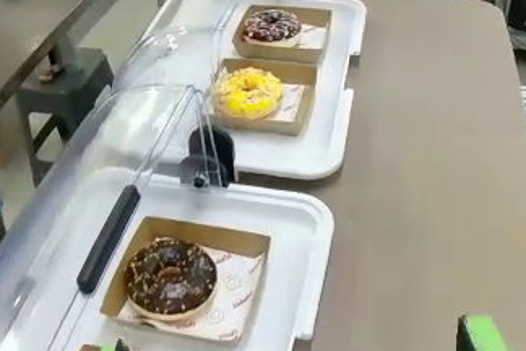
Input: If the arm must stay on the far side of the chocolate donut at pixel [171, 277] from the yellow donut at pixel [250, 90], which side of the chocolate donut at pixel [171, 277] should it be on, right or left?
Output: left
Input: If a scanner moves across this frame right to left, which of the yellow donut at pixel [250, 90] or the chocolate donut at pixel [171, 277] gets scanned earlier?
Output: the yellow donut
